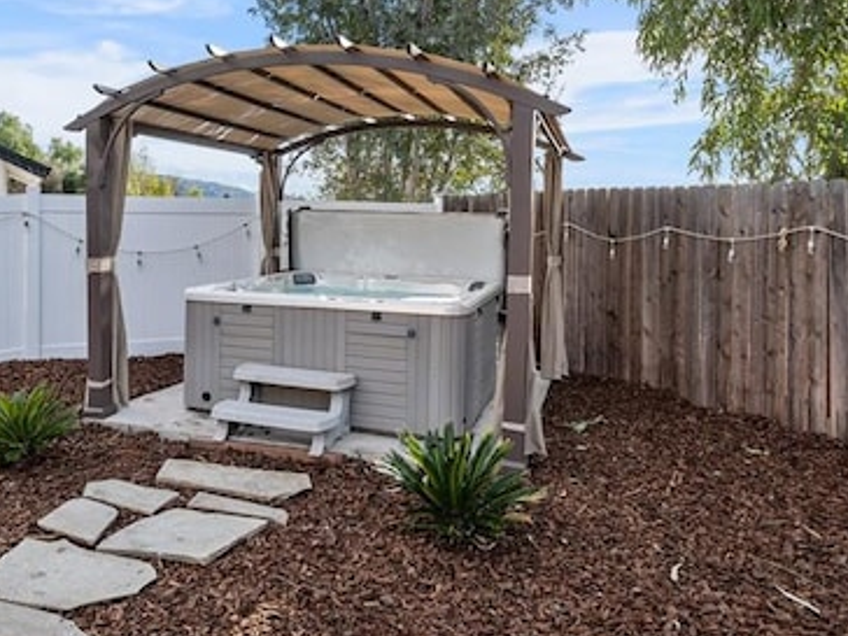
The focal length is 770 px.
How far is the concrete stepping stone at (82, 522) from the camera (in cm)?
337.1
